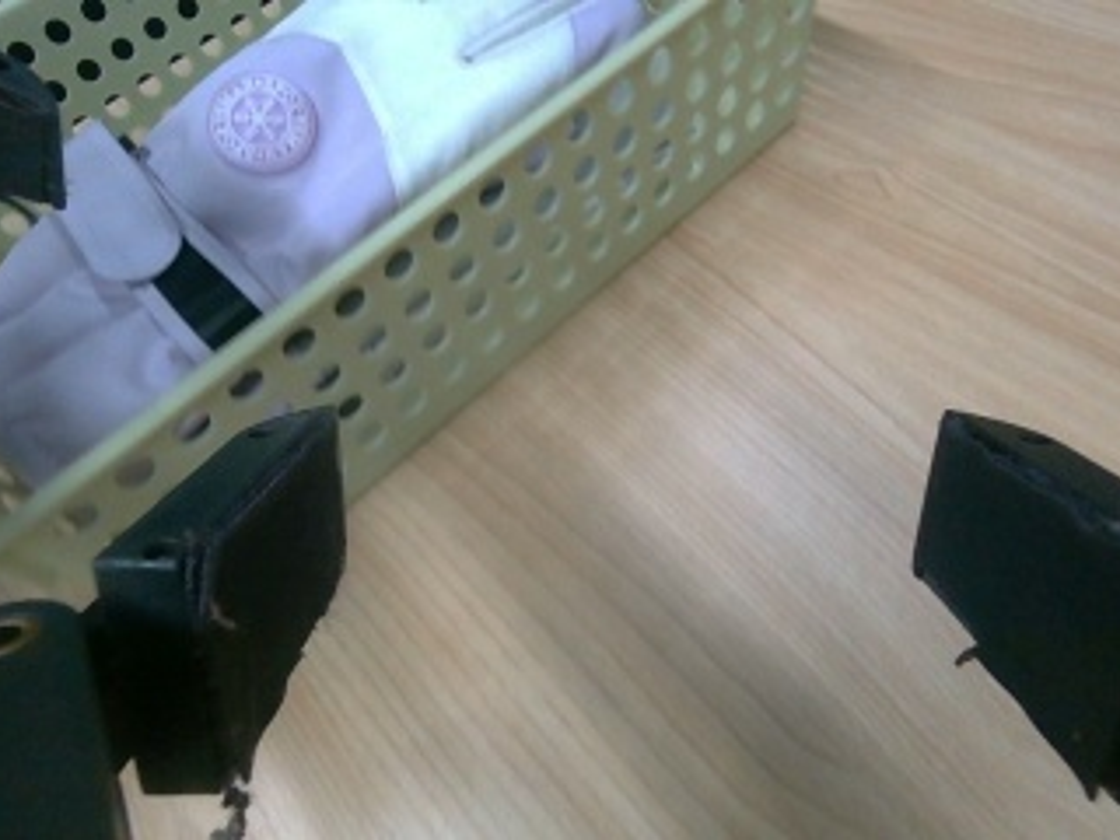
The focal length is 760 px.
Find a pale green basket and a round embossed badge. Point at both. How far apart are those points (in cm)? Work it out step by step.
Pale green basket: pixel (425, 313), depth ≈ 19.8 cm
Round embossed badge: pixel (264, 120), depth ≈ 21.8 cm
Difference across the image ≈ 7.7 cm
Depth difference = 21.8 - 19.8 = 2.0 cm
Straight-line distance = sqrt(difference across the image^2 + depth difference^2) = sqrt(7.7^2 + 2.0^2) = 8.0 cm
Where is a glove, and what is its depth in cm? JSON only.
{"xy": [358, 103], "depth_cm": 22.2}
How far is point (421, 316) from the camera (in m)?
0.198
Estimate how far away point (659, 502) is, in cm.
21.5
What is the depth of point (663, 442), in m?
0.224
